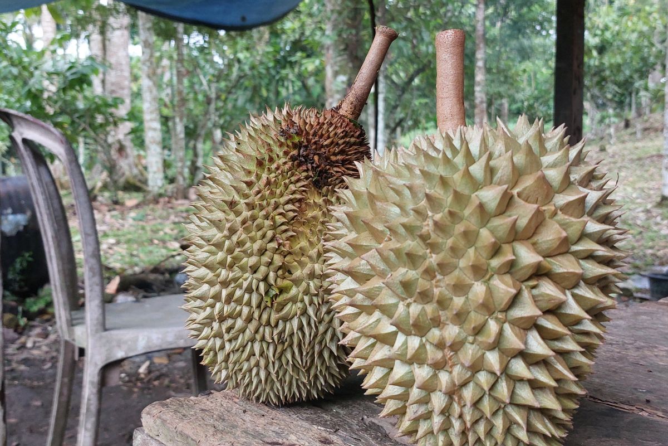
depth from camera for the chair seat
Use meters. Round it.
Around 2.3 metres.
